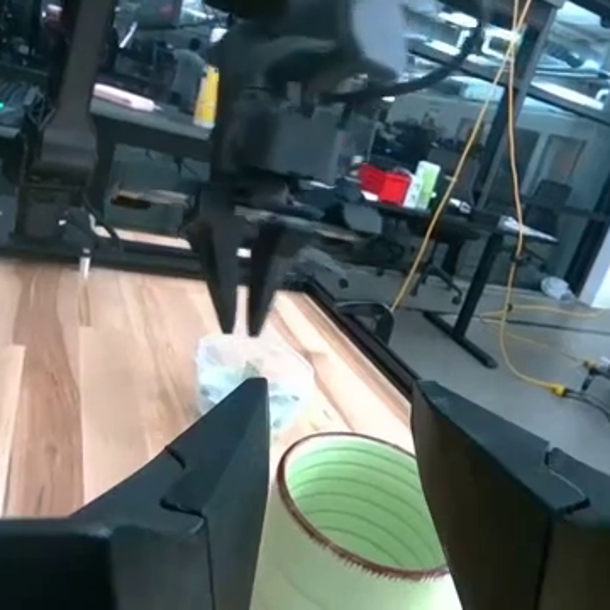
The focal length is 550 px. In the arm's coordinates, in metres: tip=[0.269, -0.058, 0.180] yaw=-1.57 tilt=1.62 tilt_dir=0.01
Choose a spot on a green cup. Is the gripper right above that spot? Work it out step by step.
Green cup: pixel (363, 493)
Spot straight below the gripper: below the picture
Offset right in the picture ~ 0.048 m
Offset up in the picture ~ 0.128 m
Picture right, in the arm's axes = (cos(yaw), sin(yaw)) = (cos(-1.57), sin(-1.57)) = (0.001, -1.000)
Picture up, in the arm's axes = (-sin(yaw), cos(yaw)) = (1.000, 0.001)
Move = offset right * picture right + offset up * picture up = 0.048 * (0.001, -1.000) + 0.128 * (1.000, 0.001) = (0.128, -0.048) m
Target = tip + move = (0.269, -0.058) + (0.128, -0.048) = (0.397, -0.106) m
Length of the move = sqrt(0.128**2 + (-0.048)**2) = 0.137 m
Lined up (within 0.02 m)? 0.137 >= 0.02, so no
